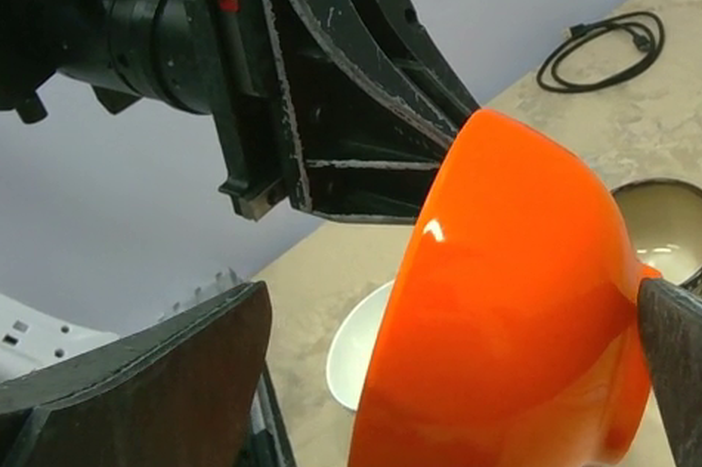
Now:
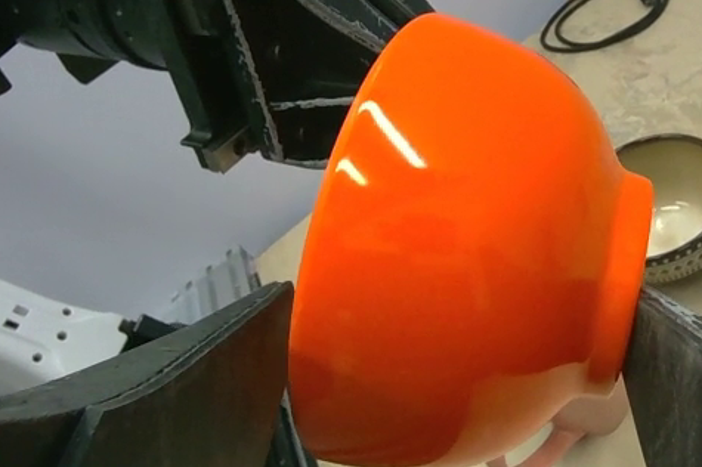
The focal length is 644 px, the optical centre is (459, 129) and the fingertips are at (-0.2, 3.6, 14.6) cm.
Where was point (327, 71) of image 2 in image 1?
[362, 134]
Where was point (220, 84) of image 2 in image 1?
[259, 137]
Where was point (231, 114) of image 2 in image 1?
[265, 164]
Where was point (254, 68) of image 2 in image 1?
[296, 128]
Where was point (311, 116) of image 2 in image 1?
[342, 174]
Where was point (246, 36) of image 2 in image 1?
[292, 99]
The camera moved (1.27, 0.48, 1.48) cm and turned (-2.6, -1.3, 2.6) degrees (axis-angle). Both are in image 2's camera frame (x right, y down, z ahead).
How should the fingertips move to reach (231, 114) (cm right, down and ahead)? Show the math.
Match in image 1: (265, 164)
Lens distortion: small
With the camera's turn undone = (265, 164) rotated by (2.6, 1.3, -2.6) degrees = (282, 143)
Shift in x = 282 - 231 = 51 px
Pixels from centre = 282 - 459 = -177 px
Depth = (focal length · move right - pixels from centre · move ahead) / shift = (644 · 1.27 - (-177) · 1.48) / 51 = (817.88 - (-261.96)) / 51 = 1079.84 / 51 = 21.2 cm
Right of the camera = (x - centre x) · depth / focal length = (231 - 459) · 21.2 / 644 = -7.5 cm
Down from the camera = (y - centre y) · depth / focal length = (114 - 129) · 21.2 / 644 = -0.5 cm
Offset = (right, down, depth) - fingertips = (-7.5, -0.5, 21.2) - (-0.2, 3.6, 14.6) = (-7.3, -4.1, 6.6) cm
Between the fingers? no
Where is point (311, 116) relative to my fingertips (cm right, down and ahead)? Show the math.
Match in image 1: (342, 174)
Lens distortion: small
With the camera's turn undone = (342, 174) rotated by (2.6, 1.3, -2.6) degrees = (359, 149)
Shift in x = 359 - 311 = 48 px
Pixels from centre = 359 - 459 = -100 px
Depth = (focal length · move right - pixels from centre · move ahead) / shift = (644 · 1.27 - (-100) · 1.48) / 48 = (817.88 - (-148)) / 48 = 965.88 / 48 = 20.1 cm
Right of the camera = (x - centre x) · depth / focal length = (311 - 459) · 20.1 / 644 = -4.6 cm
Down from the camera = (y - centre y) · depth / focal length = (116 - 129) · 20.1 / 644 = -0.4 cm
Offset = (right, down, depth) - fingertips = (-4.6, -0.4, 20.1) - (-0.2, 3.6, 14.6) = (-4.4, -4.0, 5.5) cm
Between the fingers? no
